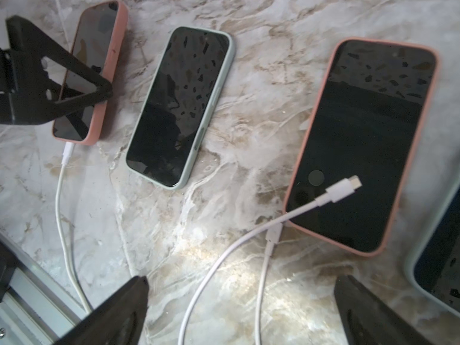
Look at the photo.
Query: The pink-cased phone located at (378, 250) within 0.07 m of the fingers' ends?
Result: no
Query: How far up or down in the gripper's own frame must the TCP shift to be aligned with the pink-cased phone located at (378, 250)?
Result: 0.020 m down
